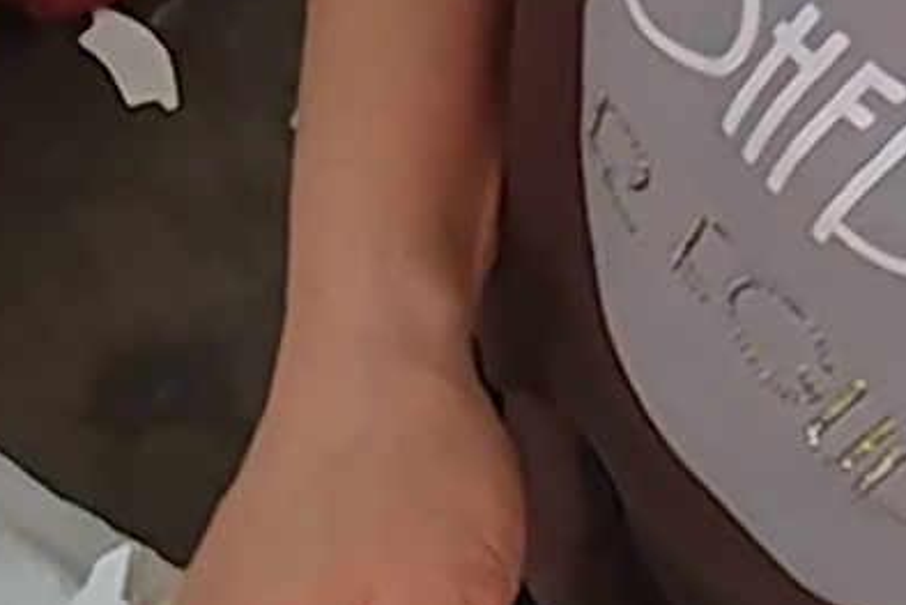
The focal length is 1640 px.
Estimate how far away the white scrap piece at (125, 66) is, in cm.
146.7
